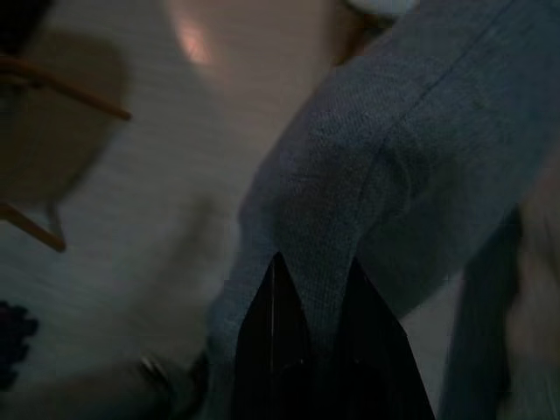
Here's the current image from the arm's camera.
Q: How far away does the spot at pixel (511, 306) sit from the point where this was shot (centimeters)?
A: That's 42.4 centimeters.
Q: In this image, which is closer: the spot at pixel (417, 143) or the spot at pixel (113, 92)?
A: The spot at pixel (417, 143), it seems.
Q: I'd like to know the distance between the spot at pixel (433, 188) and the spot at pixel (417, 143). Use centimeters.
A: Straight line: 2.0 centimeters.
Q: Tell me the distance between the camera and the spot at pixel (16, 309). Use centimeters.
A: Somewhere near 81.8 centimeters.
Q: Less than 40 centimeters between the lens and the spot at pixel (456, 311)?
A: no
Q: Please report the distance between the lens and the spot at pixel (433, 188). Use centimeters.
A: That's 10.8 centimeters.
